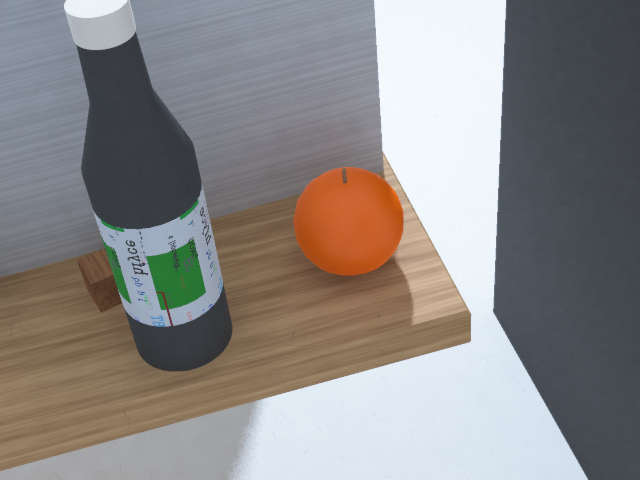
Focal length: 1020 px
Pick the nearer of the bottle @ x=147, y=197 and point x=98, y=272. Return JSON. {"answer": "bottle @ x=147, y=197"}
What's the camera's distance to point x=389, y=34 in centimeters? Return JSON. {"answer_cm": 226}
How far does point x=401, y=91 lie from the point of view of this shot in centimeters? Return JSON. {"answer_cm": 210}
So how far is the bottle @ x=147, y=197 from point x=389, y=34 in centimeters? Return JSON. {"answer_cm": 182}
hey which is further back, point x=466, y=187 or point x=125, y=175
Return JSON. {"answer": "point x=466, y=187"}
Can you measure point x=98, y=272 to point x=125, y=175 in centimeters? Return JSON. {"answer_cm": 15}
